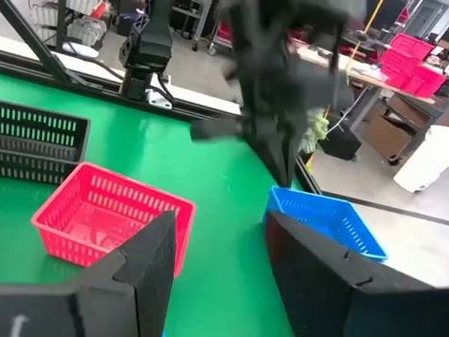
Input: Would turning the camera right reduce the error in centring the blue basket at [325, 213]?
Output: yes
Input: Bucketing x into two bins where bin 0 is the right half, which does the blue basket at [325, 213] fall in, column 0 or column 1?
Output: column 0
